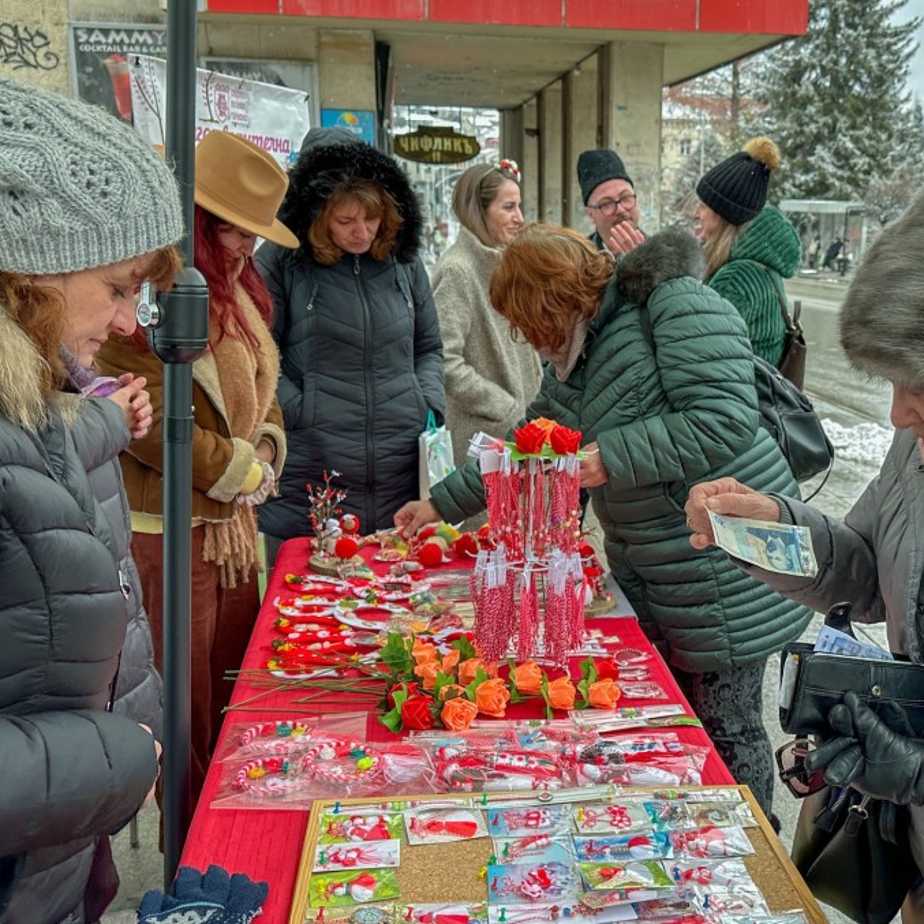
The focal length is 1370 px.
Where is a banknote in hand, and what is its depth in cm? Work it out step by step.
Position in the image: (766, 543)
Edge pixels: (709, 517), (818, 562)
Size in pixels = sqrt((818 - 709)^2 + (562 - 517)^2) = 118 px
Physical size ≈ 13.9 cm
Depth = focal length * physical size / size in pixels = 1370 * 13.9 / 118 = 161.4 cm
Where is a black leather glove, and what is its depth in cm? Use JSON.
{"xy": [876, 755], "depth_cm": 132.5}
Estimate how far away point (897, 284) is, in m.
1.313
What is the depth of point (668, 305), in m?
2.109
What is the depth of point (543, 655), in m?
1.915
